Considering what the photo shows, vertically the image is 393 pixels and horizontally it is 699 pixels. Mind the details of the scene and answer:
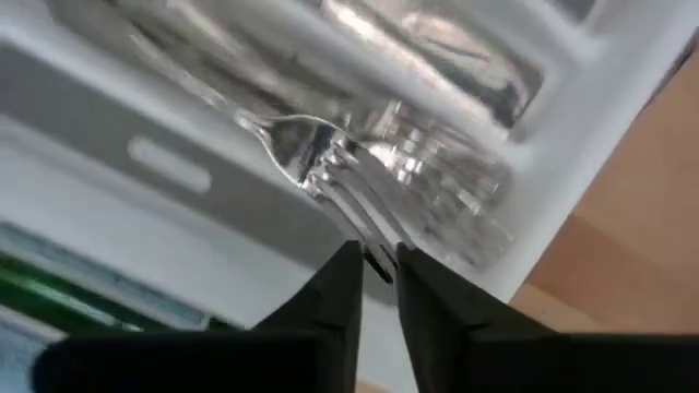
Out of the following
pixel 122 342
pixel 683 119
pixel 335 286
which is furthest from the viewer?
pixel 683 119

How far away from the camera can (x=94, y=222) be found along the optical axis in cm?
15.2

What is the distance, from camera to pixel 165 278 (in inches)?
5.84

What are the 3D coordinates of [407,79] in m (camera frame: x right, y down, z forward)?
(0.027, -0.055, 0.165)

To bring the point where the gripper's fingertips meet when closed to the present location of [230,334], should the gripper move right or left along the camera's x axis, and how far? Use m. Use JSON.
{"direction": "left", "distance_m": 0.022}

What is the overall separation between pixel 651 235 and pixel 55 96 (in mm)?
332

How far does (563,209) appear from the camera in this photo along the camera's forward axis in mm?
149

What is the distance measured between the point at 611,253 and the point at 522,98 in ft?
0.379

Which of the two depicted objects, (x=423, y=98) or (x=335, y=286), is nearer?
(x=335, y=286)

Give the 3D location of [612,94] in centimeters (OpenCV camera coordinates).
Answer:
(11.1, -4.3, 14.8)

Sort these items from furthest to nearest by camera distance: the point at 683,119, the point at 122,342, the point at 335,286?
the point at 683,119 > the point at 335,286 > the point at 122,342

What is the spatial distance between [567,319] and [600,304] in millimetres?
22

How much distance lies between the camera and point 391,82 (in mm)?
166

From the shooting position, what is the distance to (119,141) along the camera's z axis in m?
0.173

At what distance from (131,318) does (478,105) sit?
0.176 meters

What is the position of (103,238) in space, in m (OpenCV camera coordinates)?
(-0.103, 0.018, 0.147)

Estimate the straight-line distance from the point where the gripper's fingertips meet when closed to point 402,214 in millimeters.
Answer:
62

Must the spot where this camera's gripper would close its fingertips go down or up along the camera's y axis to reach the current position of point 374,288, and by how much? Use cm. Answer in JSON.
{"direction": "down", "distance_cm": 3.4}

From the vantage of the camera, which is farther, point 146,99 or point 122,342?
point 146,99

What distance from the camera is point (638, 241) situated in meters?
0.212

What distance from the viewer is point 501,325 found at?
5.8 cm

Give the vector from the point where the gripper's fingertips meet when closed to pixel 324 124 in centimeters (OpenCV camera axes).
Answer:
(-2.2, -5.1, 5.2)

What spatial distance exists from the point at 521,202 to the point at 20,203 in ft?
0.702

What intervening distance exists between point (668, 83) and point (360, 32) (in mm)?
173

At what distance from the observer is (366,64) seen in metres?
0.165

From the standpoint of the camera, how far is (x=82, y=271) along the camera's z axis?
135 mm

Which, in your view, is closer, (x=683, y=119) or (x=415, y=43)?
(x=415, y=43)
